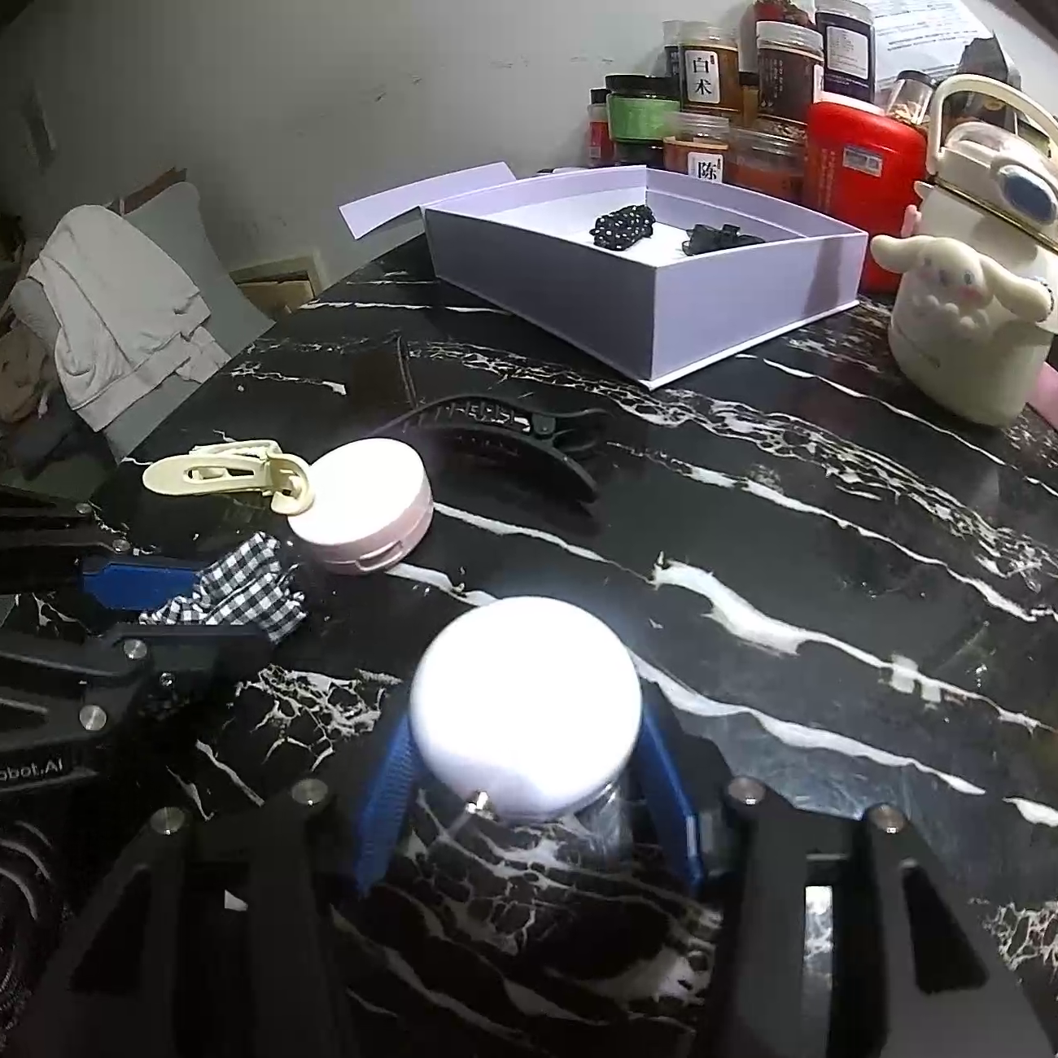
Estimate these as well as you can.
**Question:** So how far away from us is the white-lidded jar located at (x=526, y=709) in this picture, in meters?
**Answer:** About 0.093 meters from the camera.

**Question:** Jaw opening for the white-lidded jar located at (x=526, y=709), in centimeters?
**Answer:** About 4.8 centimeters.

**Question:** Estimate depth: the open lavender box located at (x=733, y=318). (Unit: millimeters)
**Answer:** It's about 210 millimeters away.

